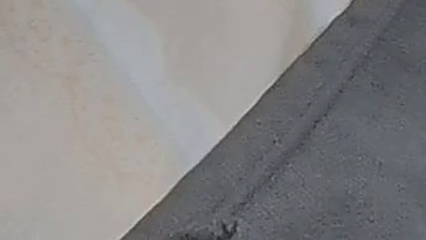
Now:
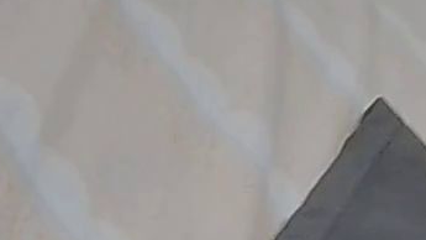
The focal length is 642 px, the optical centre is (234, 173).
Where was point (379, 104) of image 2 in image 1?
out of view
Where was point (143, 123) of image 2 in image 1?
out of view
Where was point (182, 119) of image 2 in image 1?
out of view
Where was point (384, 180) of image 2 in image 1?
out of view
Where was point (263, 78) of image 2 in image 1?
out of view
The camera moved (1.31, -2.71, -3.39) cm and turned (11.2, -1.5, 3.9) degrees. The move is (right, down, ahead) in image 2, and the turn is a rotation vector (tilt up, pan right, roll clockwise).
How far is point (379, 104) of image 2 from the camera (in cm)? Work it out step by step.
Match in image 1: out of view, so can't triangulate
Depth by eye ≈ 28.6 cm
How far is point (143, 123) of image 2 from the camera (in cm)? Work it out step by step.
Match in image 1: out of view, so can't triangulate
Depth by eye ≈ 22.6 cm
